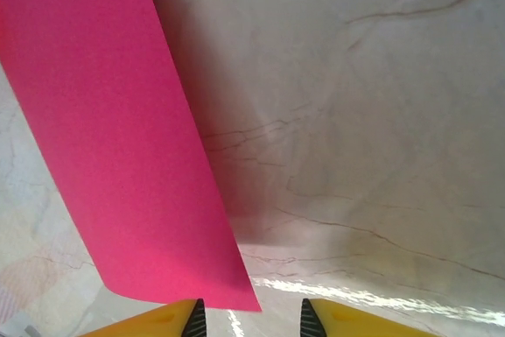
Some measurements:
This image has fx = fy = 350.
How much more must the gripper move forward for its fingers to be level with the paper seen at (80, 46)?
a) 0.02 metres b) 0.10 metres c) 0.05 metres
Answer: c)
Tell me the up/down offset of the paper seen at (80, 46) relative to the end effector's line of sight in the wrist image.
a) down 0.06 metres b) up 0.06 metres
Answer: b)
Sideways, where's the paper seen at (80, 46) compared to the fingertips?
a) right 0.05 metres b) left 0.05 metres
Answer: b)
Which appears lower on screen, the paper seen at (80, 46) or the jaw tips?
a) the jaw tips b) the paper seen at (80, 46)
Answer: a)
